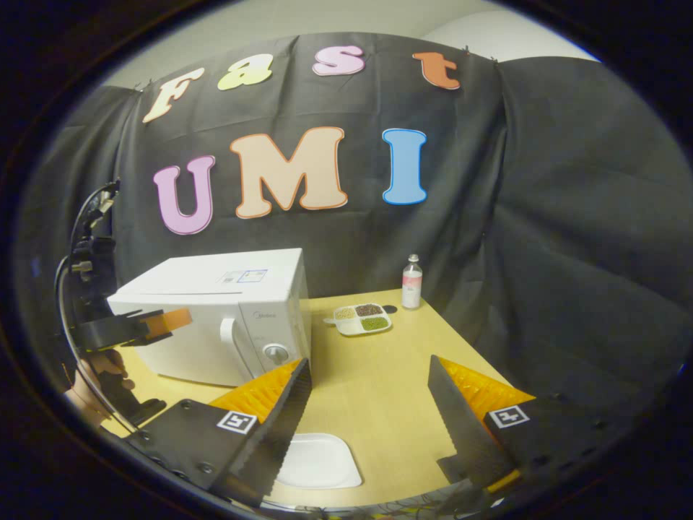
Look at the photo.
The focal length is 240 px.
distance from camera to the point at 315,315	70.7 cm
the point at 408,137 camera range	66.4 cm
camera range to the point at 497,239	76.3 cm
camera depth of the point at 463,422	6.7 cm
distance the point at 408,137 to the point at 185,187	79.4 cm
